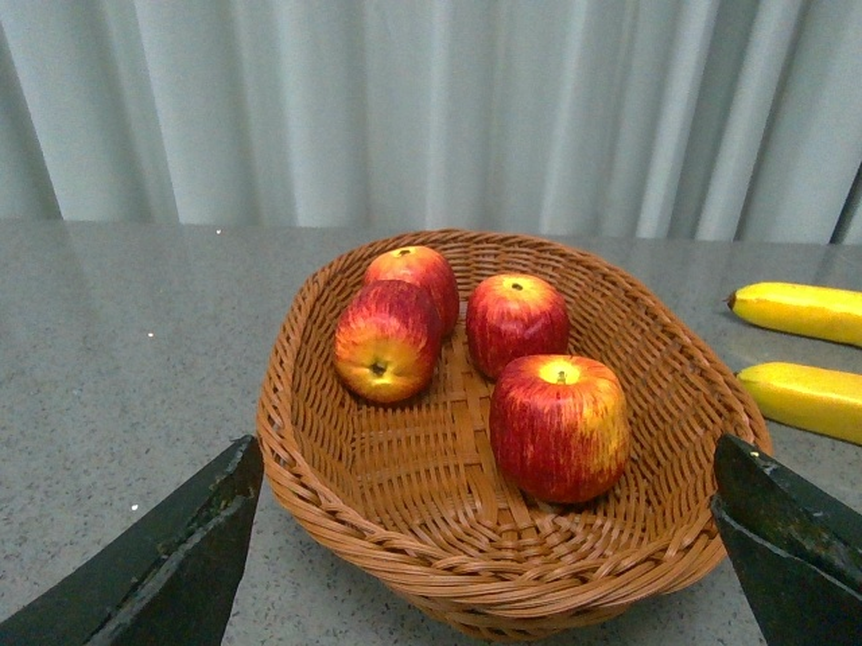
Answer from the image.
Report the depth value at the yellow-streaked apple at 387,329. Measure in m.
0.305
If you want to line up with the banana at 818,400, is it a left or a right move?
right
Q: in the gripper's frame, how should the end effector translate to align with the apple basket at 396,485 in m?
left: 0.026 and down: 0.139
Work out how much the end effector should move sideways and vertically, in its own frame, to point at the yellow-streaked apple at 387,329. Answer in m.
left: 0.033 and down: 0.082
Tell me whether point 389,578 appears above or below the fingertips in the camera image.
below
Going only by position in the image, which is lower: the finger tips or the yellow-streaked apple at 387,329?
the finger tips
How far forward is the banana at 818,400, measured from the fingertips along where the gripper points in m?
0.188
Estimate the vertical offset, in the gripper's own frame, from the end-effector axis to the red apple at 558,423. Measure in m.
down: 0.084
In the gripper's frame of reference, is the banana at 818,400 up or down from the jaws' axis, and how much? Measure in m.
down: 0.134
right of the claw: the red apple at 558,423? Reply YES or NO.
YES
